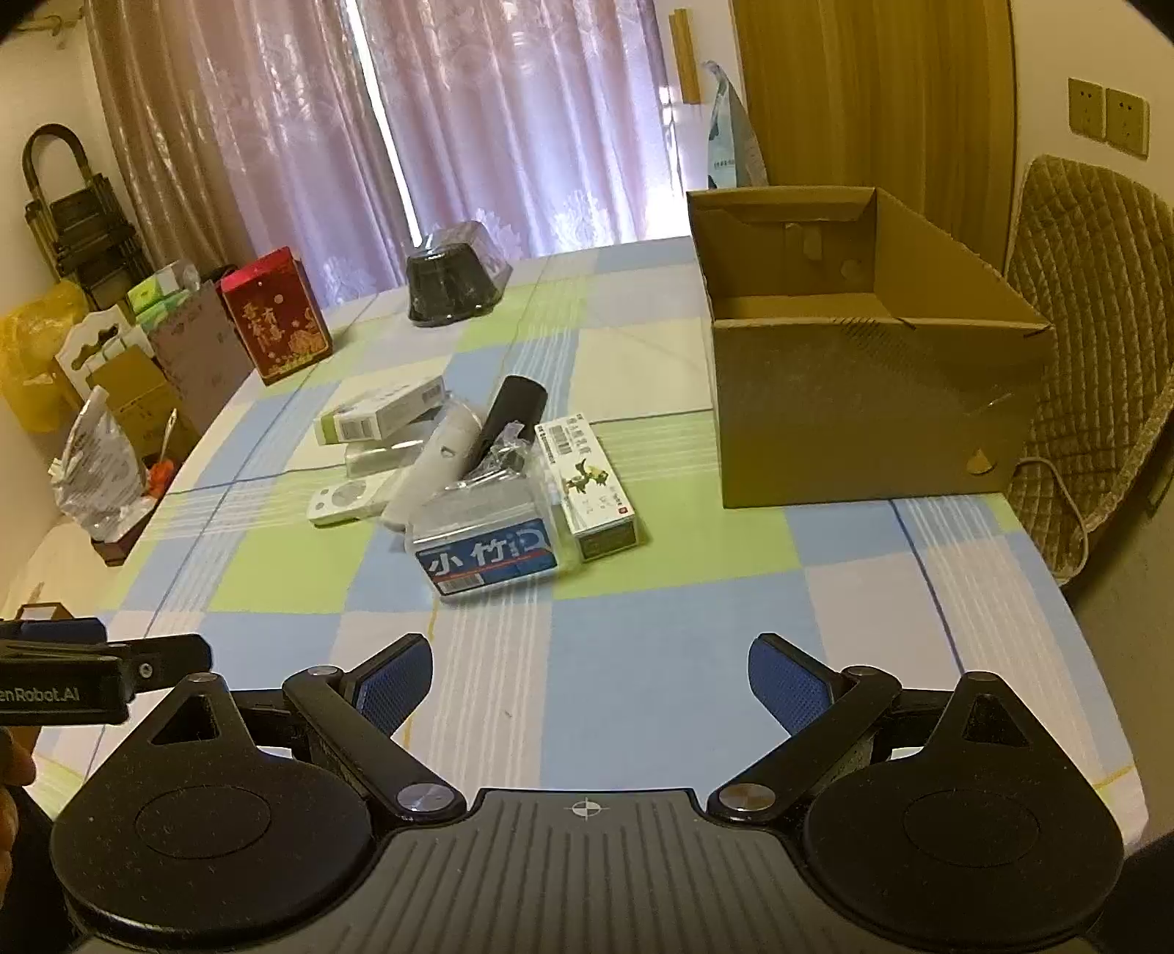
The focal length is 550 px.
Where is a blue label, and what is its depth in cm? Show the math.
Position in the image: (515, 551)
Endpoints: (429, 575), (549, 541)
Size in the image = √((549 - 429)² + (575 - 541)²) = 125 px
Real size ≈ 7.3 cm
Depth = focal length × real size / size in the image = 550 × 7.3 / 125 = 32.1 cm
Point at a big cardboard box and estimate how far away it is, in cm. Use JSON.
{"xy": [878, 362], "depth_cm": 25.4}
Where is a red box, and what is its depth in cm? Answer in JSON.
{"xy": [271, 303], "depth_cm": 57.6}
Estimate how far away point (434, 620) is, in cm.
32.0
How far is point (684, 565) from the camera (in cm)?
31.9
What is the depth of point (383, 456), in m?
0.426
